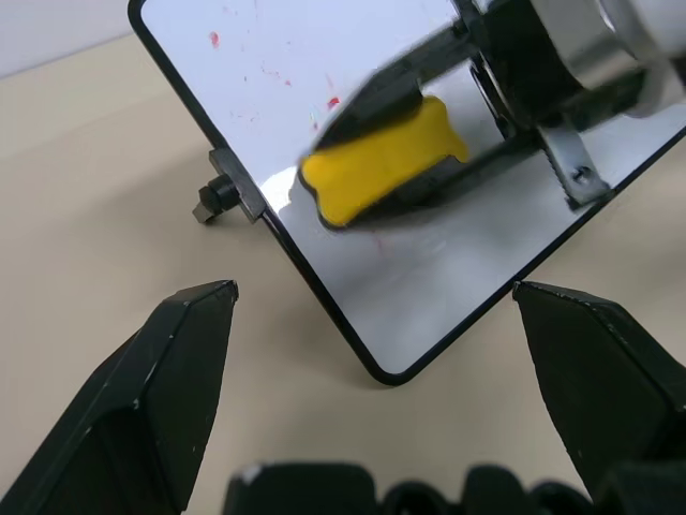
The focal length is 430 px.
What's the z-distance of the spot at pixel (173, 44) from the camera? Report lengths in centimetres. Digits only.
16.3

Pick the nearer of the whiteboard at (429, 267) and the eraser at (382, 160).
eraser

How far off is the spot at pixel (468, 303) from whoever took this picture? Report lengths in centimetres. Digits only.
19.4

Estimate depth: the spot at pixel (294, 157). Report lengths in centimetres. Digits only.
17.7

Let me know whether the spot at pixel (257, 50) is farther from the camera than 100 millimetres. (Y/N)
Y

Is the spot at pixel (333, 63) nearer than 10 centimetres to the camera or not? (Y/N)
N

